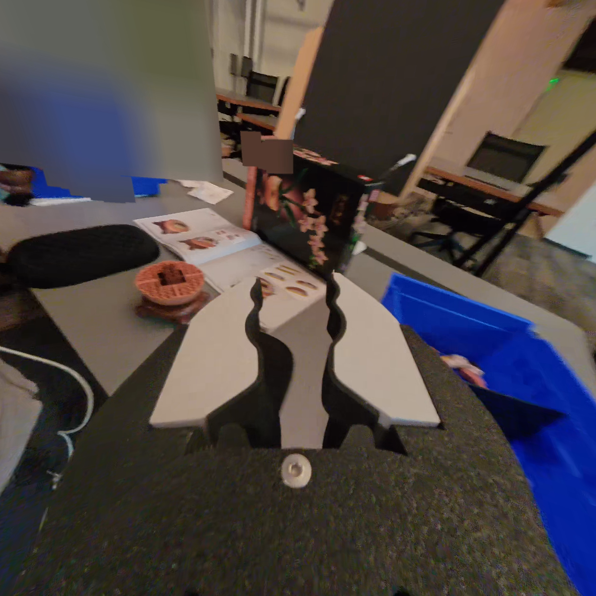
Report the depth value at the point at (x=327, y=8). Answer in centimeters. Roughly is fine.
In camera coordinates, the point at (x=327, y=8) has a depth of 400 cm.
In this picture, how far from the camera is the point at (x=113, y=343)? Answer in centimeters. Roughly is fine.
The z-distance from the camera to the point at (x=113, y=343) is 30 cm.
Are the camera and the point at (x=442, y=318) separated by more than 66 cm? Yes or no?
No.
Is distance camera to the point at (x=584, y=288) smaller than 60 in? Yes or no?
No.
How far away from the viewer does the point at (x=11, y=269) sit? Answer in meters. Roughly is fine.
Looking through the camera, the point at (x=11, y=269) is about 0.34 m away.
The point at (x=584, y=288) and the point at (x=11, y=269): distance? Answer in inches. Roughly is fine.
As the crow flies, the point at (x=584, y=288) to the point at (x=11, y=269) is 159 in.
